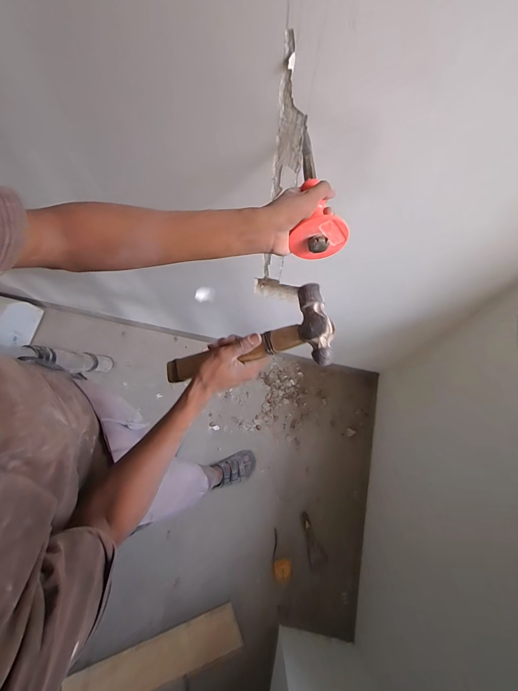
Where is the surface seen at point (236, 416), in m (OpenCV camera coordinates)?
(-0.104, 0.335, 1.466)

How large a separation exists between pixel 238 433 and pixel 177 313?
0.624 meters

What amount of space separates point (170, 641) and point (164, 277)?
1350 mm

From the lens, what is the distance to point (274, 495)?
136.9cm

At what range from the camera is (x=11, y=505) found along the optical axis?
0.891 feet

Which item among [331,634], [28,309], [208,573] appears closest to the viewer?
[331,634]

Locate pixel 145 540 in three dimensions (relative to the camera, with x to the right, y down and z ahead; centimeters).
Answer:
(-49.5, 85.1, 135.9)

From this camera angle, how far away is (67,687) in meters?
1.126

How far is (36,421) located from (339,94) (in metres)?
0.591

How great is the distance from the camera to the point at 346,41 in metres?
0.388

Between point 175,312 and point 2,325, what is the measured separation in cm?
80.4

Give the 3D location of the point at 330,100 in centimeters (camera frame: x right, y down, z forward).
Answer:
(10.2, -35.1, 44.7)

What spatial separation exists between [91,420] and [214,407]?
95.1 cm

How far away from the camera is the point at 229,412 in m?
1.474

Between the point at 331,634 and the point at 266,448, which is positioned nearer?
the point at 331,634

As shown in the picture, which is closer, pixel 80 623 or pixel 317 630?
pixel 80 623

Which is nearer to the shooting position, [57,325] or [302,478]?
[302,478]

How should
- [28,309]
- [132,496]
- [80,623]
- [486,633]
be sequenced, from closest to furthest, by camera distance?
[80,623]
[132,496]
[486,633]
[28,309]

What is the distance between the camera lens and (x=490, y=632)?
0.647 metres

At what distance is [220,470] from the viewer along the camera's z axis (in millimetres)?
1289

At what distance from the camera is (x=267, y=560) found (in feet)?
4.231

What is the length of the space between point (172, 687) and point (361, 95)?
5.708ft

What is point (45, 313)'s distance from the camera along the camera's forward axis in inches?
61.33
